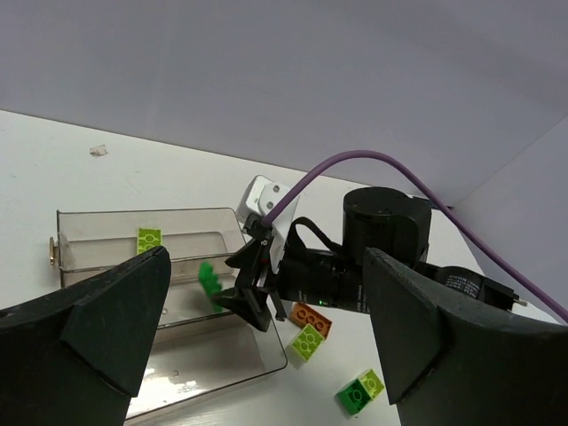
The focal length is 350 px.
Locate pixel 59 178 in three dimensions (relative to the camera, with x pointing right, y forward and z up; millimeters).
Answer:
(-315, 498, 54)

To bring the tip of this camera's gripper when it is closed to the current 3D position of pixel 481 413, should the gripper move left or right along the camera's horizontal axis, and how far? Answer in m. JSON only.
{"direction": "right", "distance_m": 0.045}

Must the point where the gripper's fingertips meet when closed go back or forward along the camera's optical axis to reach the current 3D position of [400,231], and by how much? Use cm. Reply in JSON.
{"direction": "forward", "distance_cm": 13.0}

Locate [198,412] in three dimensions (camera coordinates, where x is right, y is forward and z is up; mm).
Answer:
(-90, 393, -223)

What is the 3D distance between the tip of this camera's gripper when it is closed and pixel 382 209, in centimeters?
16.3

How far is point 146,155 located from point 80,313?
554 millimetres

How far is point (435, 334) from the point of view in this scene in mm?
80

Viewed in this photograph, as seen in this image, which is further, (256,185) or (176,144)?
(176,144)

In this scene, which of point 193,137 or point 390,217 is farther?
point 193,137

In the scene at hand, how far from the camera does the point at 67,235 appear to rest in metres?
0.440

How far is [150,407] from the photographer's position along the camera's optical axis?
0.376m

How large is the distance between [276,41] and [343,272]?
0.372 m

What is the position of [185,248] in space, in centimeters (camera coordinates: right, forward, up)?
(-13.5, 51.5, -4.7)

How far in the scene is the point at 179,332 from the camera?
0.436m

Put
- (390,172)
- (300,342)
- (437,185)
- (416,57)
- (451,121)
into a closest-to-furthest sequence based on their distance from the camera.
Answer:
(300,342)
(416,57)
(451,121)
(390,172)
(437,185)

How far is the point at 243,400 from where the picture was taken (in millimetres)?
421

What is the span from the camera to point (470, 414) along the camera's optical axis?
0.070 meters

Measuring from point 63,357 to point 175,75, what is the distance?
1.733 feet

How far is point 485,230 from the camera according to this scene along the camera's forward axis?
0.888 metres

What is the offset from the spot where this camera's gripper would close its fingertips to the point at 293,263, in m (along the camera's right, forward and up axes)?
(0.021, 0.194, -0.029)

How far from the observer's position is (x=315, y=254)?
0.343 meters

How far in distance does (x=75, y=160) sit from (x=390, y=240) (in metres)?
0.480

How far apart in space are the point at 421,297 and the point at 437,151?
2.538ft

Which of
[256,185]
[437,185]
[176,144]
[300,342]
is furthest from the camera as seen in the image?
[437,185]

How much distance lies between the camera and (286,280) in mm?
343

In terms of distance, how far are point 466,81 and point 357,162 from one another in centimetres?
25.1
